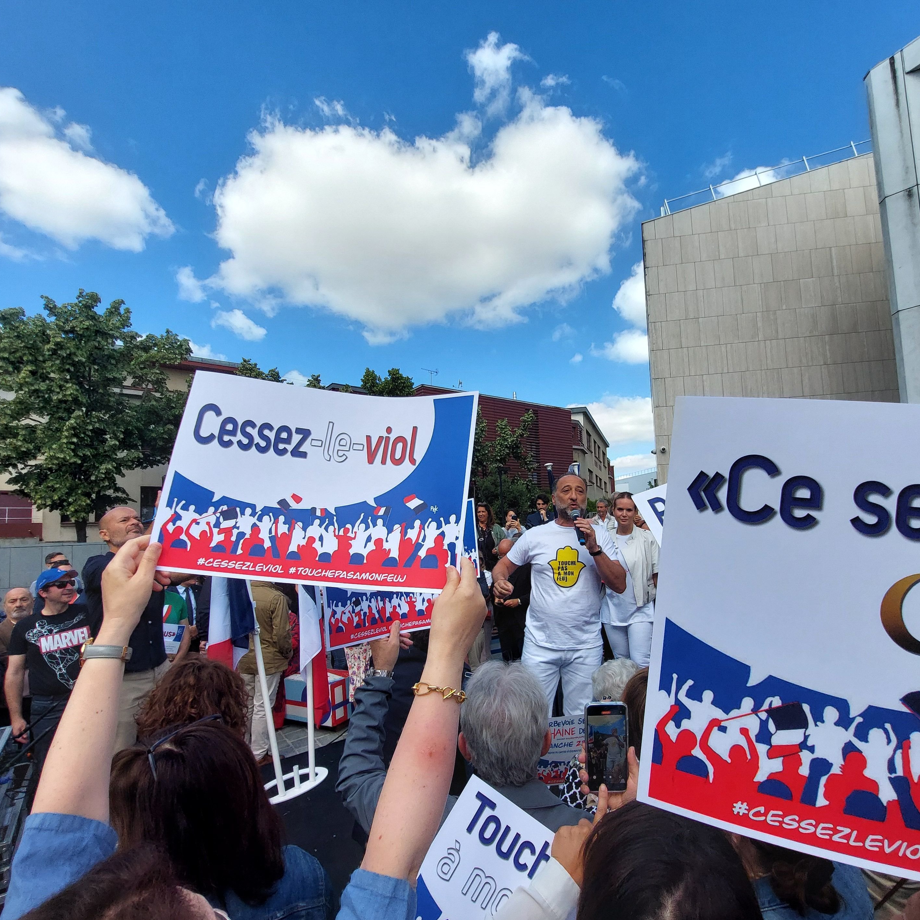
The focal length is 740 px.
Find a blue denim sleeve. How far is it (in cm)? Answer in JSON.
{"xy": [53, 860], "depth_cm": 108.6}
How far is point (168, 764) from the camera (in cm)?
129.6
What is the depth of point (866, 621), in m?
1.073
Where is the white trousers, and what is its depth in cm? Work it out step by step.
Position in the image: (563, 668)
Endpoints: (524, 644), (590, 692)
Apparent size = √((590 − 524)² + (692 − 644)²) = 82 px
Actual size ≈ 36.9 cm
Distance = focal length × actual size / apparent size = 740 × 36.9 / 82 = 333.0 cm
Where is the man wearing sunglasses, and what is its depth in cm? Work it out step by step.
Position in the image: (45, 659)
Endpoints: (35, 776), (63, 566)
Apparent size = √((63 − 35)² + (776 − 566)²) = 212 px
Actual size ≈ 94.7 cm
Distance = focal length × actual size / apparent size = 740 × 94.7 / 212 = 330.6 cm
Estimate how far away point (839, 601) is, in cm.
108.3
